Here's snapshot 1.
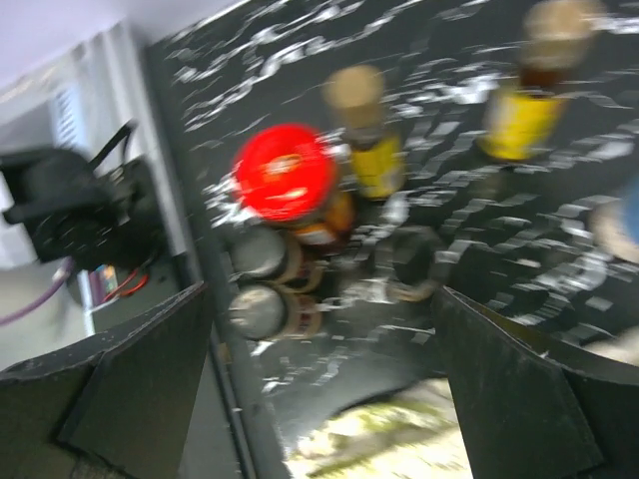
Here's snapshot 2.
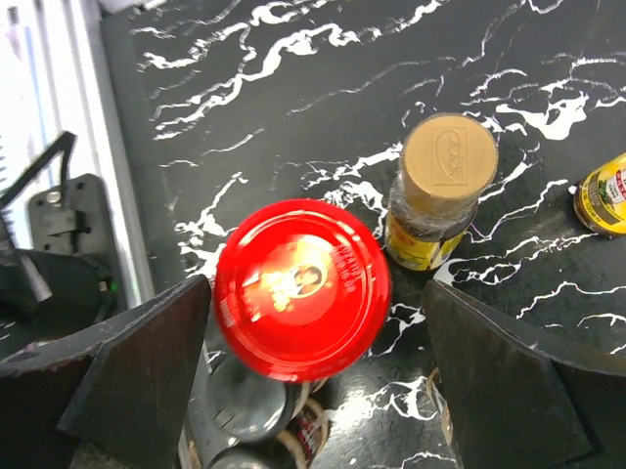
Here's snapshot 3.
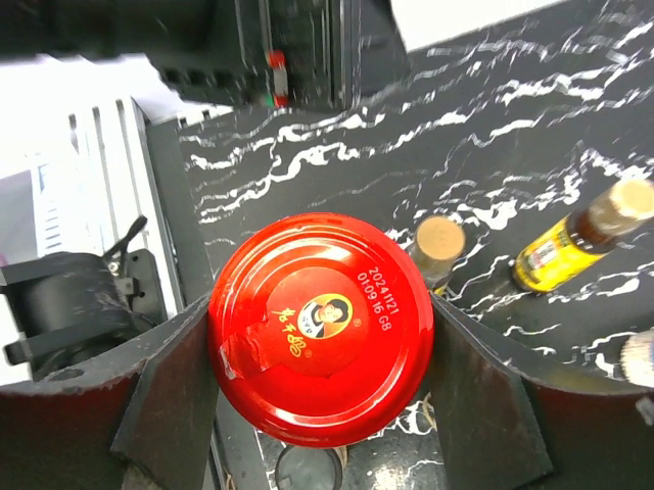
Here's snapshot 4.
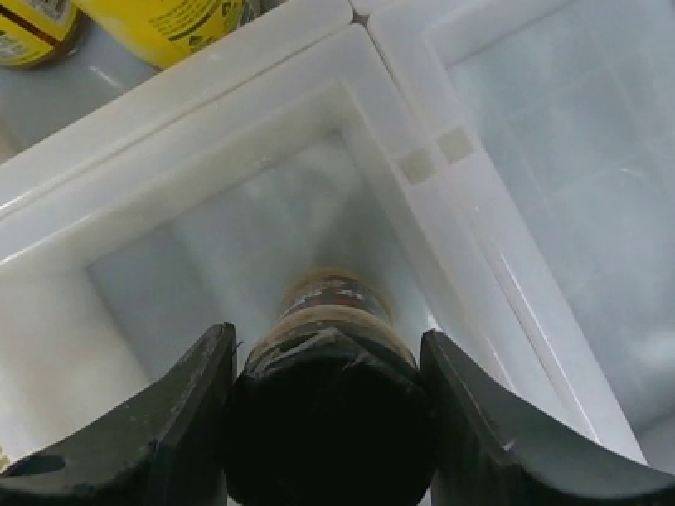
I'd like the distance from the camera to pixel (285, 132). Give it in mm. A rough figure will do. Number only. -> 158
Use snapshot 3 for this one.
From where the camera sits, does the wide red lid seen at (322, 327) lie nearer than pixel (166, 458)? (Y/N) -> N
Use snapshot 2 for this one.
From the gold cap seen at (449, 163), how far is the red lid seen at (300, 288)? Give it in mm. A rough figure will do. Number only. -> 64
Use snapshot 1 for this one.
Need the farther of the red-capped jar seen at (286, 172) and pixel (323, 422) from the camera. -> pixel (323, 422)
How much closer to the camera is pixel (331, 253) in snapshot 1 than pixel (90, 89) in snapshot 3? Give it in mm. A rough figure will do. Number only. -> 98
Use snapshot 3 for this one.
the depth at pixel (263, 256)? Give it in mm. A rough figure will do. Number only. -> 116
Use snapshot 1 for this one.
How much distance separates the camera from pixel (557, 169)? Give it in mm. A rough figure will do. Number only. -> 340
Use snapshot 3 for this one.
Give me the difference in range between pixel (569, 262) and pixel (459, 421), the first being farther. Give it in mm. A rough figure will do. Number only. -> 196
